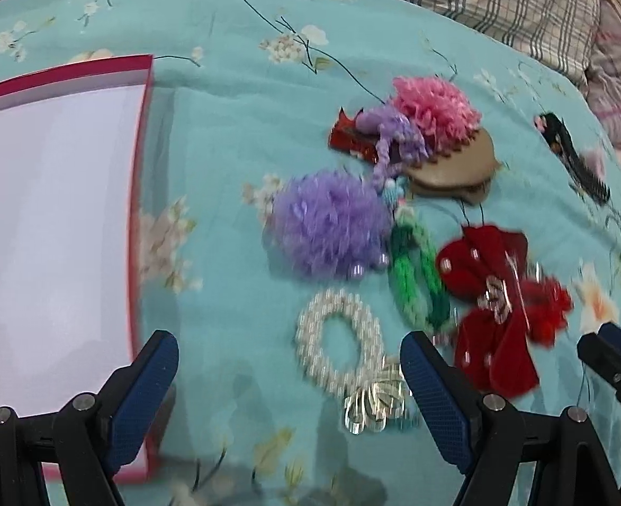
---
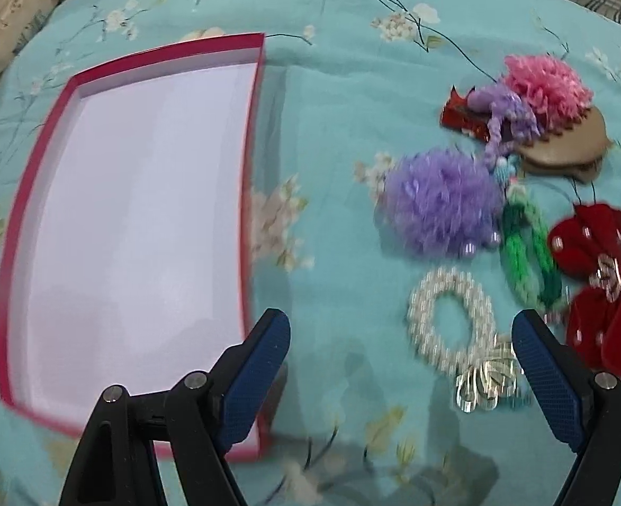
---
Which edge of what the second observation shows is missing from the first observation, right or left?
left
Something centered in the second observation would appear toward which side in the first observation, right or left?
left
